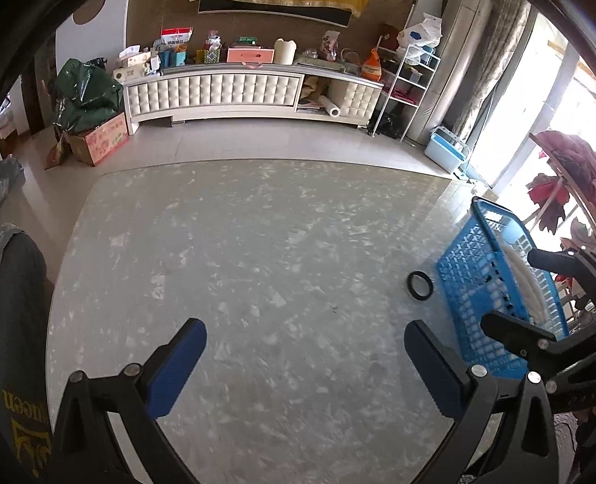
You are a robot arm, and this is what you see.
Query: quick check: pixel (495,175) or pixel (190,334) closer to cam? Reply in plain English.
Result: Pretty sure it's pixel (190,334).
Query: nearer the camera? pixel (315,336) or pixel (288,62)
Reply in plain English.
Result: Pixel (315,336) is nearer.
Query: For my depth test, please say which of pixel (298,73) and pixel (325,222) is the farther object. Reply in plain English.
Result: That would be pixel (298,73).
Query: Work out how far pixel (315,336) is from pixel (190,334). A rough figure will do. Reply in plain English.
Result: ~17 cm
Query: distance camera pixel (251,97)
A rough figure will do. Reply in plain English.
Result: Estimated at 120 cm.
